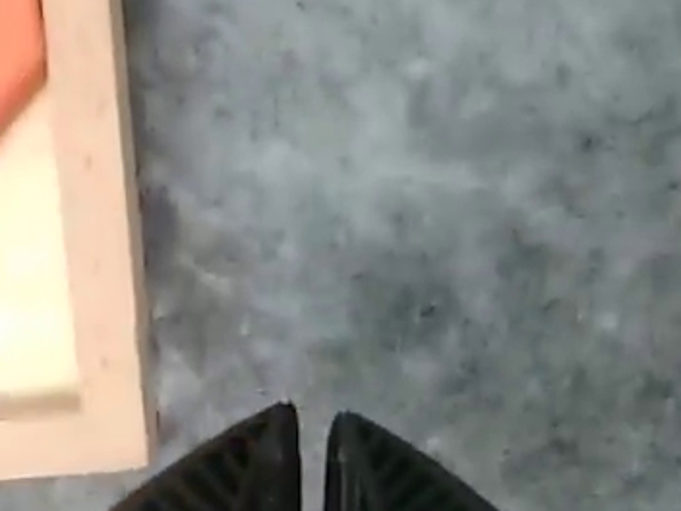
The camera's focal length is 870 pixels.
| real distance the surface at (122, 351) to the surface at (260, 6) (centimetres) | 5.8 |
| straight-line distance the surface at (95, 434) to the surface at (368, 386) (centimetres) | 4.4 |
| real distance the surface at (405, 177) to the surface at (320, 223) (centimetres) | 1.6 |
| depth reading for the surface at (368, 386) (centimetres) | 14.3 |
| the surface at (122, 351) depth from viewpoint (centimetres) | 13.5 |
| distance camera to the surface at (86, 401) (centimetres) | 13.5 |
| estimated depth of the surface at (405, 177) (centimetres) | 14.2 |
| the surface at (320, 223) camera distance (centimetres) | 14.2 |
